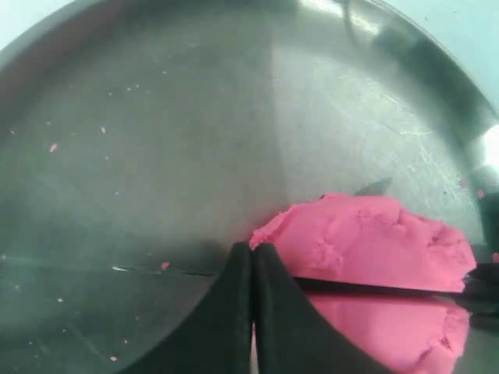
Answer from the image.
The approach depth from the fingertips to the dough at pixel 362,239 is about 0.020 m.
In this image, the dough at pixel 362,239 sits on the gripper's right.
